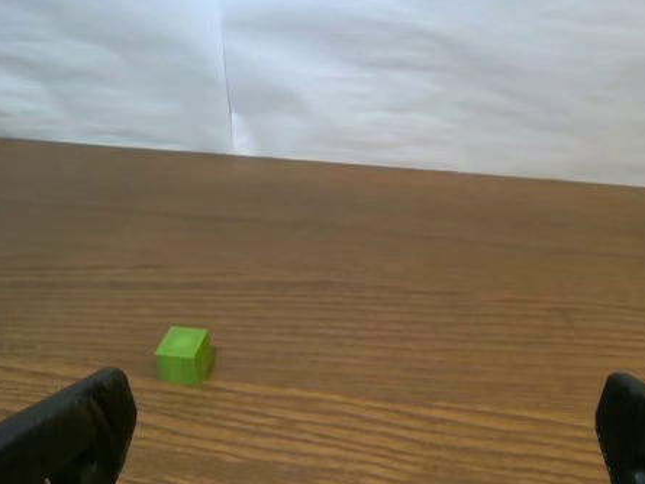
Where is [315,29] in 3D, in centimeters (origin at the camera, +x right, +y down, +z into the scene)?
(-0.7, -24.8, 56.1)

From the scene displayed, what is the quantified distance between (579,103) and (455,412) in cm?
43.6

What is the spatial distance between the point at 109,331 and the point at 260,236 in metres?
0.167

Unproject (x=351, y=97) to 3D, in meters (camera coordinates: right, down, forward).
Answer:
(0.038, -0.181, 0.597)

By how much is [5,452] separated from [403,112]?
0.576 metres

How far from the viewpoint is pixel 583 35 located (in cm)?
51.0

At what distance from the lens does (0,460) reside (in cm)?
7.0

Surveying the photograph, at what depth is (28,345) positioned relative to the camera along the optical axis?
1.176 feet

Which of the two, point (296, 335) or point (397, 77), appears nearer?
point (296, 335)

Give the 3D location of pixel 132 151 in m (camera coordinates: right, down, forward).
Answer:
(-0.258, -0.124, 0.677)

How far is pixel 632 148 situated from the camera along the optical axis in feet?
1.849

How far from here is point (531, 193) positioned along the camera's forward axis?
56.7 cm

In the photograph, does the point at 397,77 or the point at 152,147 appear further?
the point at 152,147

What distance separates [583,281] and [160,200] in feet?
1.474

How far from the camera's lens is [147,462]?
272 millimetres

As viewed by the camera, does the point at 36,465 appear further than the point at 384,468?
No

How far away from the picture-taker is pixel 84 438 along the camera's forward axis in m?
0.085

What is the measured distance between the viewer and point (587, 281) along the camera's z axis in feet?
1.357

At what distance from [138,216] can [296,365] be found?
0.914ft

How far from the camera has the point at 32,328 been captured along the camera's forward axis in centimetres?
37.4

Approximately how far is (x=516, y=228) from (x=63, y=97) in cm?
60.8

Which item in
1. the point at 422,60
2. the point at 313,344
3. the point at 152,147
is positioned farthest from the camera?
the point at 152,147

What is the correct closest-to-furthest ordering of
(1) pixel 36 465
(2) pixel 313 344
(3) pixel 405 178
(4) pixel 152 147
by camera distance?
(1) pixel 36 465 < (2) pixel 313 344 < (3) pixel 405 178 < (4) pixel 152 147
